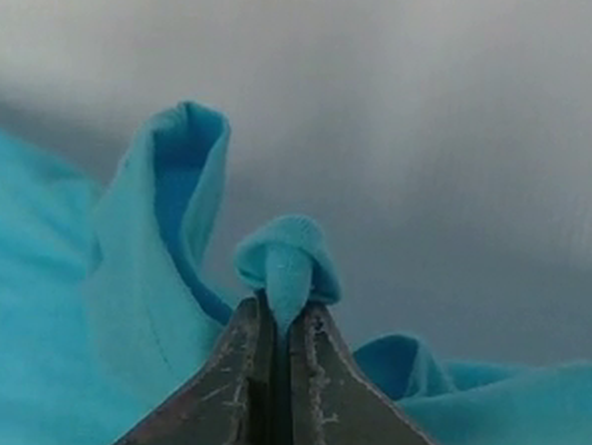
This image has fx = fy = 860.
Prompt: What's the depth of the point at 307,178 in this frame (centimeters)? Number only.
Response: 26.9

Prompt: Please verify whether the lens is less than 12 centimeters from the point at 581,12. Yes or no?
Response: No

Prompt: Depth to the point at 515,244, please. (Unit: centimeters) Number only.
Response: 25.9

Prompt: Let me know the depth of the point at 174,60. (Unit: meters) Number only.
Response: 0.274

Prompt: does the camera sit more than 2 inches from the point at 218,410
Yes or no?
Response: Yes

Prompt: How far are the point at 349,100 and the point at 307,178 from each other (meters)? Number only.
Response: 0.027

